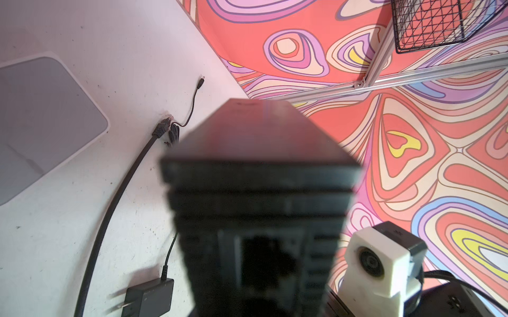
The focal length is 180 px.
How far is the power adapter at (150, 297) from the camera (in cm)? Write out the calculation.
Physical size ≈ 5.3 cm
Edges: (125, 297), (171, 297)
Size in the image = 171 - 125 = 46 px
Depth = focal length · physical size / size in the image = 180 · 5.3 / 46 = 20.7 cm
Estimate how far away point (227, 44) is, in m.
0.49
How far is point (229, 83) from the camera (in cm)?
53.8
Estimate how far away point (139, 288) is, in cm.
20.7
